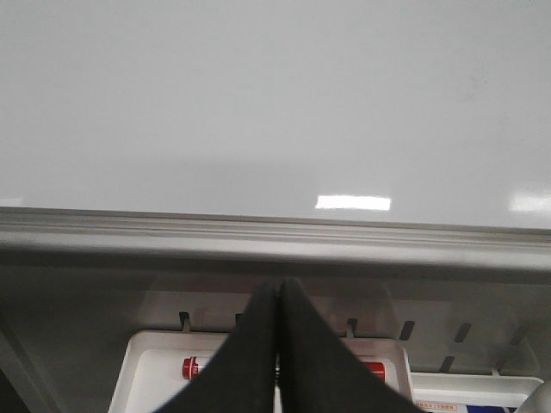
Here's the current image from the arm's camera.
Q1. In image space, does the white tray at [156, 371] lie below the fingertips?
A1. Yes.

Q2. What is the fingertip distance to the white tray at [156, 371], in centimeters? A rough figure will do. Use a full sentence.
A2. The gap from the gripper tips to the white tray at [156, 371] is around 23 cm.

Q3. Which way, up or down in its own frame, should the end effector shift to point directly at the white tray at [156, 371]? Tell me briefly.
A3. The gripper should go down.

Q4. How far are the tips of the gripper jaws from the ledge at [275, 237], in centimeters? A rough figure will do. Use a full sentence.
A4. The ledge at [275, 237] is located 8 cm from the end effector's fingertips.

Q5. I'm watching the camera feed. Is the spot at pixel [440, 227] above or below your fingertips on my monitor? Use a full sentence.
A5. In the frame, the spot at pixel [440, 227] is above the fingertips.

